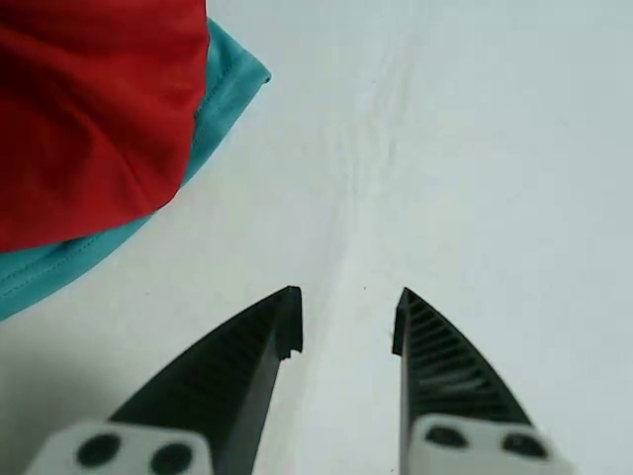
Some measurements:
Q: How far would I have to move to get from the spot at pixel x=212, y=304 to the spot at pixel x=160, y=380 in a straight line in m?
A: roughly 0.148 m
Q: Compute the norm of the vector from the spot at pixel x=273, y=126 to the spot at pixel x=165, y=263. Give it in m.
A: roughly 0.093 m
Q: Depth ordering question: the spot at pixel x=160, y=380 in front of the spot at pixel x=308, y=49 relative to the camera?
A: yes
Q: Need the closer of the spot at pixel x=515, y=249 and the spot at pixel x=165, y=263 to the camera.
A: the spot at pixel x=165, y=263
